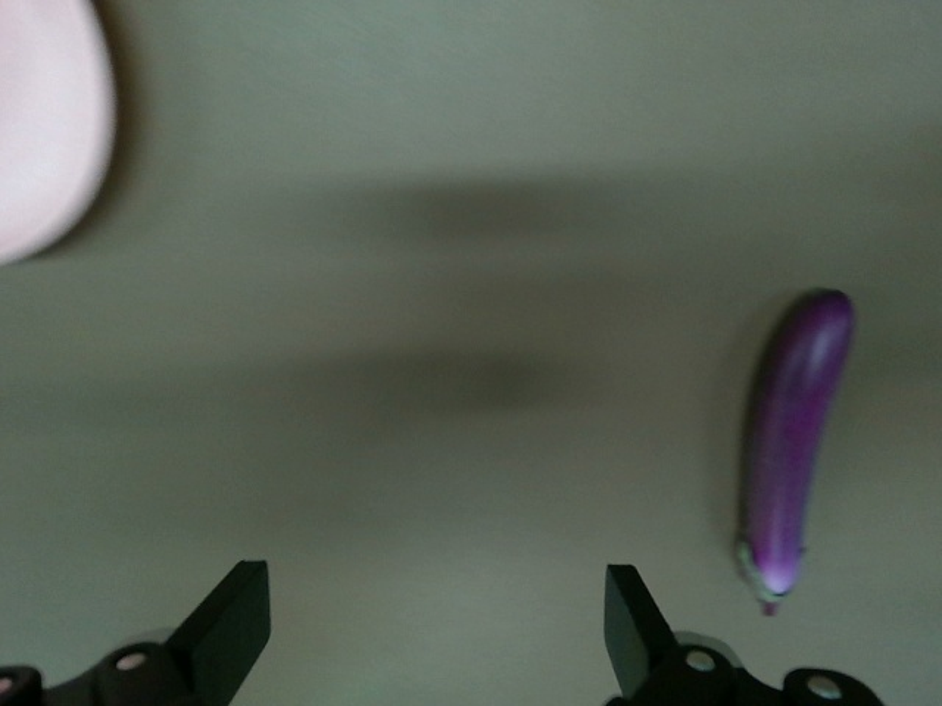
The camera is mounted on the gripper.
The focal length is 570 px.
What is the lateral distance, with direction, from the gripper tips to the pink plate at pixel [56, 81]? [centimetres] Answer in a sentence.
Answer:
For the fingers to line up with the pink plate at pixel [56, 81], the hand should shift 18.7 centimetres left.
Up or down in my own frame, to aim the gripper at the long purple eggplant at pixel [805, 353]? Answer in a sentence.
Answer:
For pointing at the long purple eggplant at pixel [805, 353], the required vertical shift in the gripper frame is up.
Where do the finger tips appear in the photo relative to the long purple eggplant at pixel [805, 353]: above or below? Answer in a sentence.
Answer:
In the photo, the finger tips are below the long purple eggplant at pixel [805, 353].
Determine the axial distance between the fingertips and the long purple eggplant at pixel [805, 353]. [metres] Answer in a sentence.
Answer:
Only counting the approach direction, the long purple eggplant at pixel [805, 353] is forward of the fingertip plane by 0.160 metres.
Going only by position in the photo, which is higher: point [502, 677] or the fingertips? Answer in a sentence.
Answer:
The fingertips are higher in the photo.
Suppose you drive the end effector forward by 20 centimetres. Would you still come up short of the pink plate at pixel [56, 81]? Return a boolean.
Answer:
false
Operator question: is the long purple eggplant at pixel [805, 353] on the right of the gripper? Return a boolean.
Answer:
true
